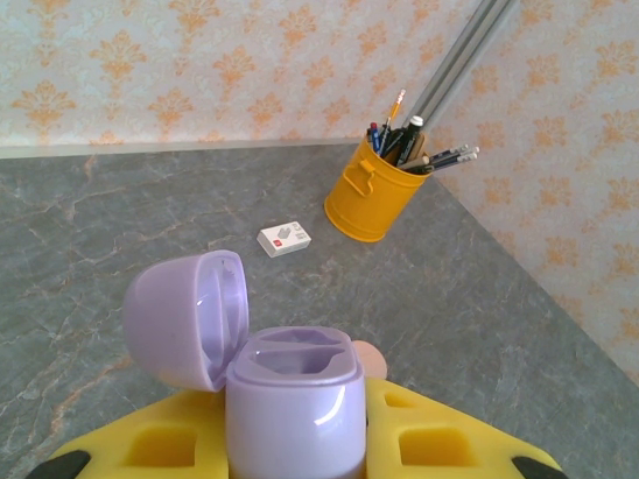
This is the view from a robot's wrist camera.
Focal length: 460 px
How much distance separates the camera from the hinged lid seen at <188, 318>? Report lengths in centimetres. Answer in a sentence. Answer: In camera coordinates, the hinged lid seen at <188, 318> has a depth of 7 centimetres.
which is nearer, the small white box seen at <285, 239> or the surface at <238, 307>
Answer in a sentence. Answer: Comparing the small white box seen at <285, 239> with the surface at <238, 307>, the nearer to the camera is the surface at <238, 307>.
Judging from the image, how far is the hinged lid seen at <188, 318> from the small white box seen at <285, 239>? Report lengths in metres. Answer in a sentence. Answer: In the real scene, the hinged lid seen at <188, 318> and the small white box seen at <285, 239> are separated by 0.44 metres, point to point.
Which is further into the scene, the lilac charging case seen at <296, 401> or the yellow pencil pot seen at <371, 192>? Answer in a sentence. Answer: Comparing how far the lilac charging case seen at <296, 401> and the yellow pencil pot seen at <371, 192> are from the camera, the farther is the yellow pencil pot.
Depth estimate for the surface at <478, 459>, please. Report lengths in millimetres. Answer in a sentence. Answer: Along the camera's viewing axis, the surface at <478, 459> is 64 millimetres out.
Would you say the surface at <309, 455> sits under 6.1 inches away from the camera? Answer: yes
